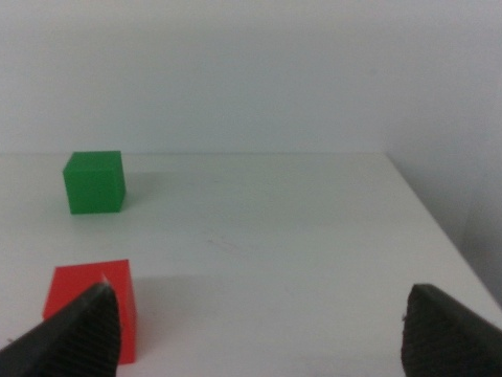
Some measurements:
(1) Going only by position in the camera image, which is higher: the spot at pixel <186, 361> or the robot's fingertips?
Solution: The robot's fingertips are higher in the camera image.
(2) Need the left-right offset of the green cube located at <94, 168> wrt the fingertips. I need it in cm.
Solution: 15.9 cm to the left, more or less.
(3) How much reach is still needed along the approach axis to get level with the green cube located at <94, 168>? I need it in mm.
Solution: 369 mm or so.
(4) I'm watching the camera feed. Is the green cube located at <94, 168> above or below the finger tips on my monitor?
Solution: In the 2D image, the green cube located at <94, 168> is above the finger tips.
